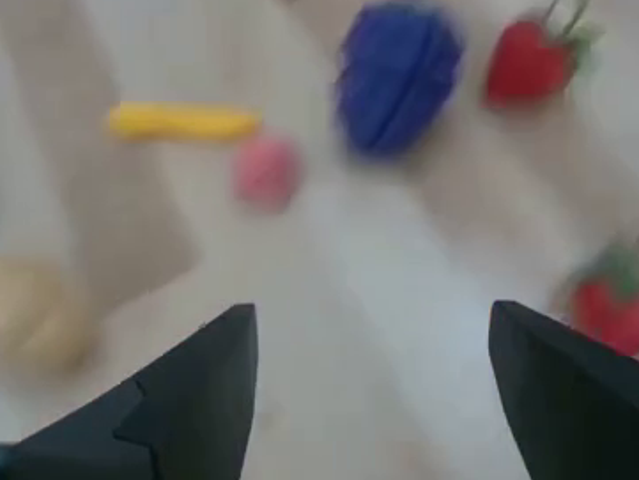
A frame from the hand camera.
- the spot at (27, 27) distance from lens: 298mm
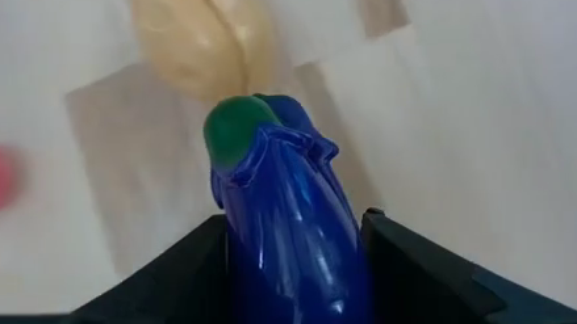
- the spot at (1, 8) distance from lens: 163mm
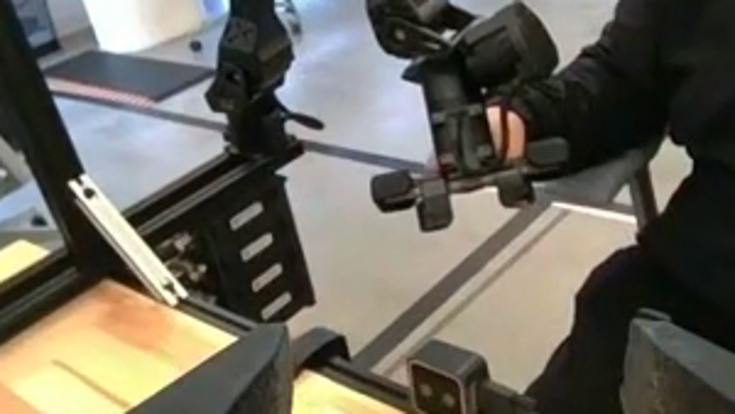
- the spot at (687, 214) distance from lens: 800mm
